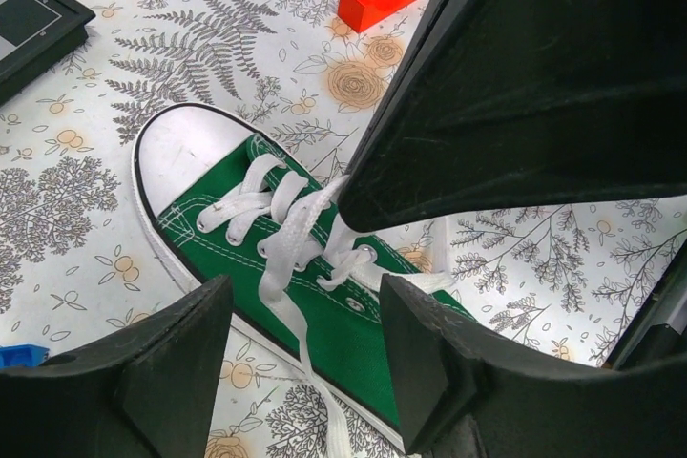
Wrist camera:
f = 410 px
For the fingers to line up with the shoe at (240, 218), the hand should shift 3 cm to the left.
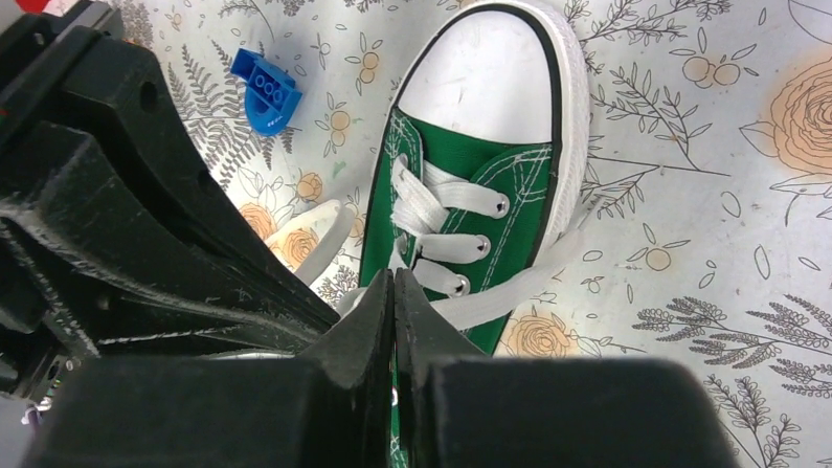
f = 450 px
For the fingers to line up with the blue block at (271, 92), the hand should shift 7 cm to the left.
